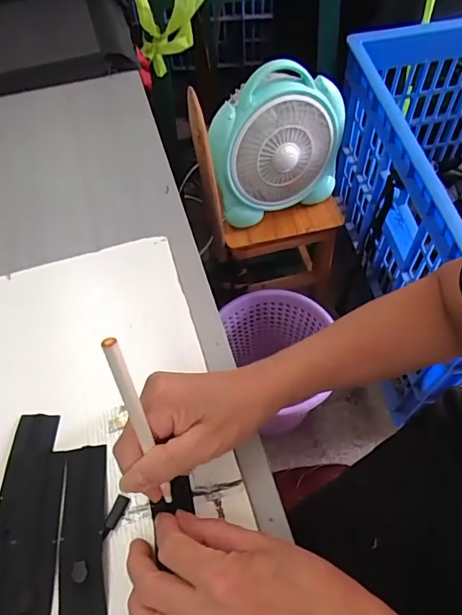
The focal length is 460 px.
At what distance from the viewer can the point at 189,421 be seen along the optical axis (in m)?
0.292

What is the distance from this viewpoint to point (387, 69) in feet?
3.042

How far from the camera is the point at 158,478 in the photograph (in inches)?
11.26

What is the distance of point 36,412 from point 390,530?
36.9 centimetres

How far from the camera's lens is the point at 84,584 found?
0.292 m

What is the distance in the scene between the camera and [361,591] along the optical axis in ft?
0.848

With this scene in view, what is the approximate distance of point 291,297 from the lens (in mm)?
960

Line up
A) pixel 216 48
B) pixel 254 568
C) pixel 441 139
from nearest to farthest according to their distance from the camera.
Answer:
pixel 254 568 → pixel 441 139 → pixel 216 48

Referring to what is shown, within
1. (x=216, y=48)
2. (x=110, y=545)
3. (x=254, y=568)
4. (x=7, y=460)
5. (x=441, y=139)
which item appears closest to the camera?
(x=254, y=568)

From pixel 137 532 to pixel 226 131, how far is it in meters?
0.592

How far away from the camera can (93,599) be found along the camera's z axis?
0.287 m

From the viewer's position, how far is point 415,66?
942 mm

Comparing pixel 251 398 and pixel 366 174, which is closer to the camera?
pixel 251 398

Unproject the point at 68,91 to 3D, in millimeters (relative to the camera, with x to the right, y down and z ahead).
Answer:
(-193, -254, 591)

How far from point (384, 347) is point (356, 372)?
0.103 ft

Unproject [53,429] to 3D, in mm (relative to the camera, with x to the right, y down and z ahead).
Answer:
(-139, 97, 362)

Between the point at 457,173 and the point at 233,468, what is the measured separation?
1015mm

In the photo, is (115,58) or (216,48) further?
(216,48)

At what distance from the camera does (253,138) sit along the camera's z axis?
30.00 inches

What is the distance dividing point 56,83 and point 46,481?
479 mm

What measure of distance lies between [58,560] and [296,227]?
2.267 feet

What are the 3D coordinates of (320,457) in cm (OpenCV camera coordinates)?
(20.8, 35.2, 104.4)
